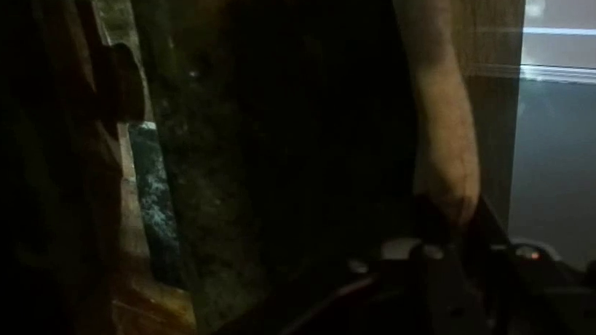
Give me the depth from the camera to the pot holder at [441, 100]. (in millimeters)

152 millimeters

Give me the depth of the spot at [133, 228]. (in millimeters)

308 millimeters

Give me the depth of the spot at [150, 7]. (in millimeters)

169 millimeters

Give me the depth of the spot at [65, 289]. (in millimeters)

337 millimeters

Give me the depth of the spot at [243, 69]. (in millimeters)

174 millimeters

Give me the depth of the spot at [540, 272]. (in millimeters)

113 millimeters

